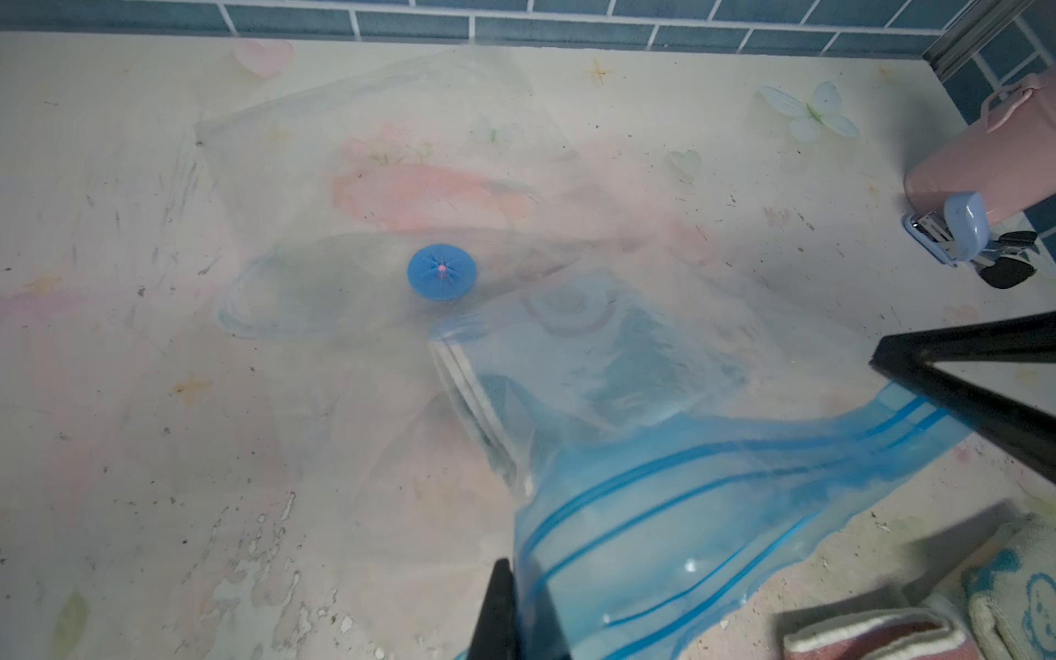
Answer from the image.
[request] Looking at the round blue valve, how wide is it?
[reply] 5.5 centimetres.
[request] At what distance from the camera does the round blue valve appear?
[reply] 29.9 centimetres.
